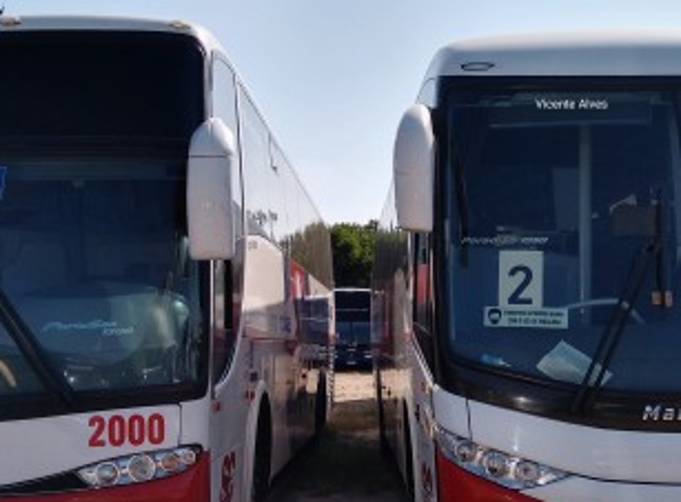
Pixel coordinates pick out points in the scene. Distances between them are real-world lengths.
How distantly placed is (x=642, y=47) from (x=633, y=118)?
432 mm

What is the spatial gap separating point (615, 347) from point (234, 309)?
2430 millimetres

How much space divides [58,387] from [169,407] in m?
0.60

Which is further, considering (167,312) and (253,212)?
(253,212)

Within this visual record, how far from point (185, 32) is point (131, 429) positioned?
2.35 meters

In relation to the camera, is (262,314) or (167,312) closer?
(167,312)

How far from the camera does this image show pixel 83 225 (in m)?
6.21

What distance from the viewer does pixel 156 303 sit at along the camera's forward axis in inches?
244

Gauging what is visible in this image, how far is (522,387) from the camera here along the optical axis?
19.0 feet

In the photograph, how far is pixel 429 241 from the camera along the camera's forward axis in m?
6.41

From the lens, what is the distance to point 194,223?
5.89 meters

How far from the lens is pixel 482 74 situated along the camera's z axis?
6.43 meters

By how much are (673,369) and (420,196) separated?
5.15 feet

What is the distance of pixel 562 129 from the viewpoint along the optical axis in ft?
20.8

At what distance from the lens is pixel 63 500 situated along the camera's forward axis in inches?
233

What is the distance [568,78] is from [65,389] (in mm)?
3271

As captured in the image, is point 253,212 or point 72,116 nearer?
point 72,116

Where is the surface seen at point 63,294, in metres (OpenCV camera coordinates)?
(-1.51, 0.24, 6.11)

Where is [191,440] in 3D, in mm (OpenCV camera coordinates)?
(-816, 1040, 6150)

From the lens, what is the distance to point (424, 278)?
21.7 ft

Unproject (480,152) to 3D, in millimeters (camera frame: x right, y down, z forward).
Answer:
(787, -556, 6359)
